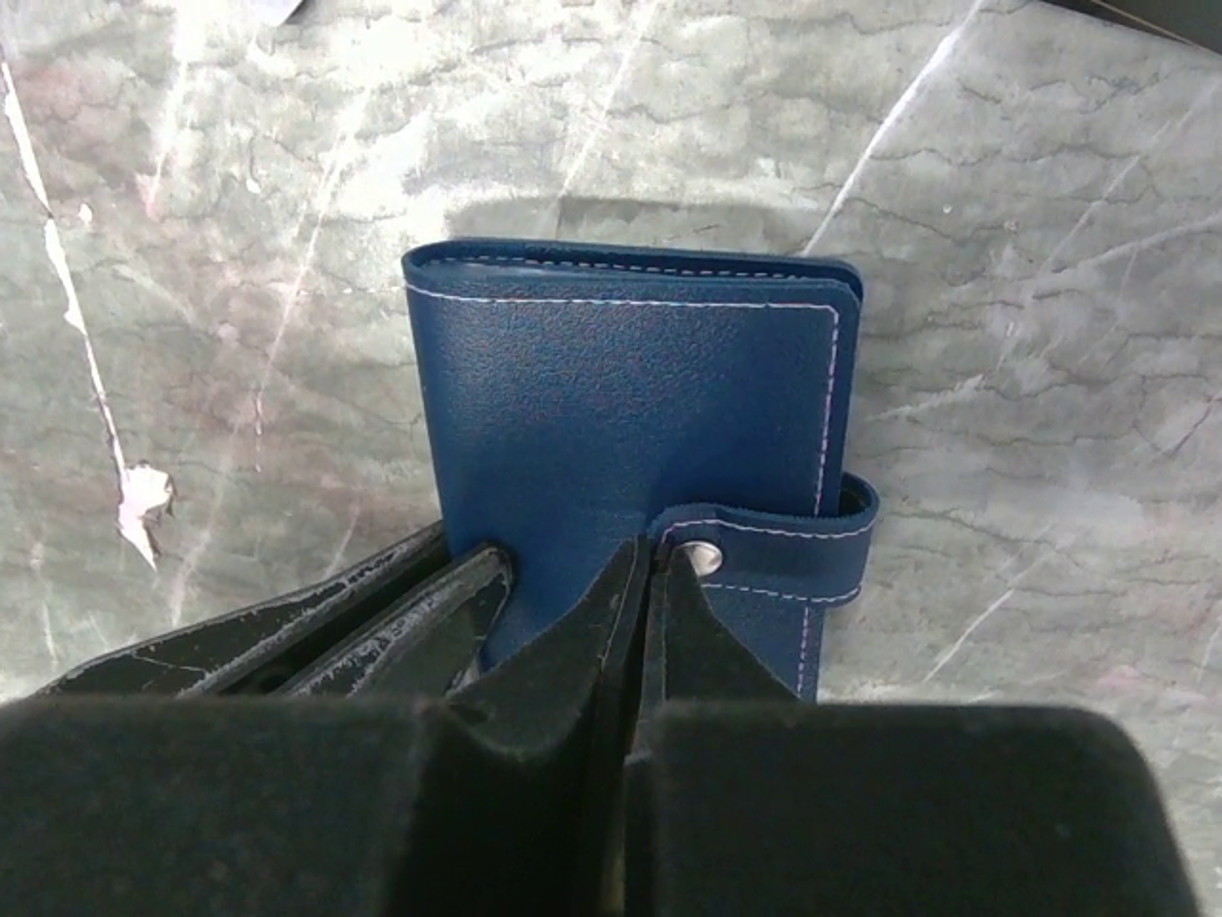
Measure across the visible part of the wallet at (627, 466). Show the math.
Physical size ≈ 8.1 cm
Opposite edges: (431, 454), (866, 481)
Size in pixels = √((866 − 431)² + (481 − 454)²) = 436 px
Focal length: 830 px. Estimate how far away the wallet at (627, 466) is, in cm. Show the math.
Distance from the camera = focal length × physical size ÷ size in pixels = 830 × 8.1 ÷ 436 = 15.4 cm
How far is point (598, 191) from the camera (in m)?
0.14
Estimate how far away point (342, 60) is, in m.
0.13
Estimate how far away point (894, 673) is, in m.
0.19
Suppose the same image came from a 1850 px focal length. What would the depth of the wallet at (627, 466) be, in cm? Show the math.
Distance from the camera = focal length × physical size ÷ size in pixels = 1850 × 8.1 ÷ 436 = 34.4 cm
